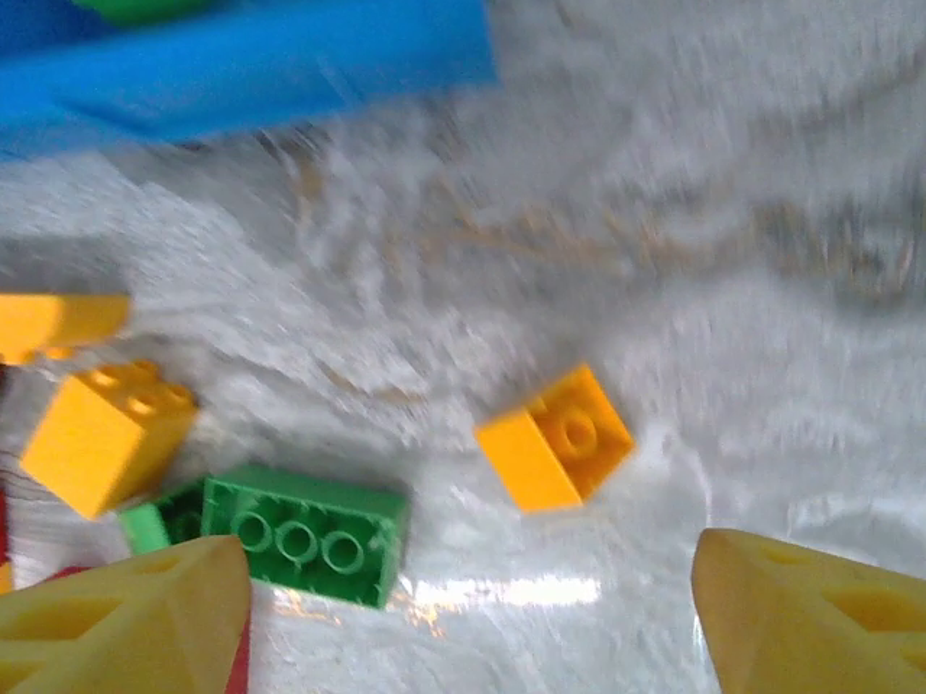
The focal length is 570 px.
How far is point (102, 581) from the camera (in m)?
0.074
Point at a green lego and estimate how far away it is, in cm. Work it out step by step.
Location: (326, 538)
Edges: (204, 513), (400, 553)
Size in pixels = sqrt((400 - 204)^2 + (553 - 513)^2) = 200 px
True size: about 6.6 cm
Depth = focal length * true size / size in pixels = 570 * 6.6 / 200 = 18.8 cm
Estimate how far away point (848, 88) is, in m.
0.166
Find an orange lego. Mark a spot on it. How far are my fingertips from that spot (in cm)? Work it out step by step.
Where the fingertips would meet: at (471, 561), depth: about 9.3 cm
Orange lego: at (554, 448), depth: about 16.6 cm
Ahead = object depth - fingertip depth = 16.6 - 9.3 = 7.3 cm
Right of the fingertips: about 2.5 cm
Down from the fingertips: about -0.6 cm
Total distance = sqrt(ahead^2 + right^2 + down^2) = sqrt(7.3^2 + 2.5^2 + (-0.6)^2) = 7.7 cm
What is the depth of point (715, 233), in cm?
17.5
